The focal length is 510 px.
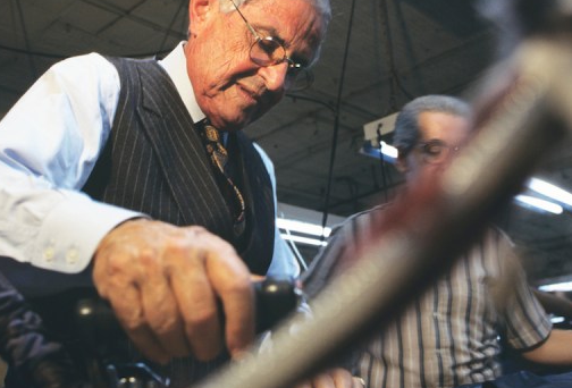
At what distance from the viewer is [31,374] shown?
1.64 ft

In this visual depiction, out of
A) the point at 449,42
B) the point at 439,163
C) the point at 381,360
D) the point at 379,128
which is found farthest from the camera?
the point at 449,42

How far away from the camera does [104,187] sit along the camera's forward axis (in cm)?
104

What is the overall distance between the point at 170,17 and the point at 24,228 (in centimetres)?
422

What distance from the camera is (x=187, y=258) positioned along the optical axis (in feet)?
1.52

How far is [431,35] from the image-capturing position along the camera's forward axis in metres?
5.23

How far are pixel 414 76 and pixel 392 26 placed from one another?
3.18 ft

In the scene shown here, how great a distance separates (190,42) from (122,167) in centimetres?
53

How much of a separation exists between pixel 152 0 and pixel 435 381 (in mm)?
3714

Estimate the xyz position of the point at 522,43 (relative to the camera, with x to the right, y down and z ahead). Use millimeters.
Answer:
(104, -66, 250)

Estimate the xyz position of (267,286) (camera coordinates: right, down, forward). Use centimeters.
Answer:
(-2, 8, 46)

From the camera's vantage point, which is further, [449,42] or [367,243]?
[449,42]

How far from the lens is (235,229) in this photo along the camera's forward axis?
1.29 metres

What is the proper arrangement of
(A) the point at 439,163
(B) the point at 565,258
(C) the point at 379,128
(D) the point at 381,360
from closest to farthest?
1. (A) the point at 439,163
2. (D) the point at 381,360
3. (C) the point at 379,128
4. (B) the point at 565,258

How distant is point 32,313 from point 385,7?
441cm

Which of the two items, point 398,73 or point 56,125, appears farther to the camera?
point 398,73

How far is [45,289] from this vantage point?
0.63 m

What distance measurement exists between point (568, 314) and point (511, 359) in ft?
2.38

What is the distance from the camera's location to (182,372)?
1.01 meters

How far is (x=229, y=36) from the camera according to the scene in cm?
134

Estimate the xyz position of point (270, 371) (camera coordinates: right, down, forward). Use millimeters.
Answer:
(-7, 75, 212)

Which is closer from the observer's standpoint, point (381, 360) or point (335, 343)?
point (335, 343)

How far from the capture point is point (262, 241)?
4.50ft
